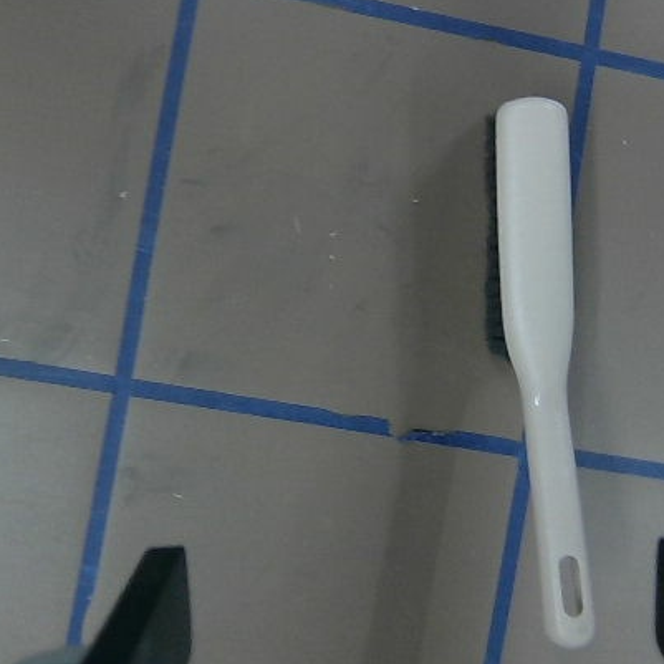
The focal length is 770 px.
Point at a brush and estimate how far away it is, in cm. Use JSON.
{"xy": [530, 235], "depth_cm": 41.1}
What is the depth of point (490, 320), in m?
0.46
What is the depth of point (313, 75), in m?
0.44
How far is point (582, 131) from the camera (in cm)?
46.1
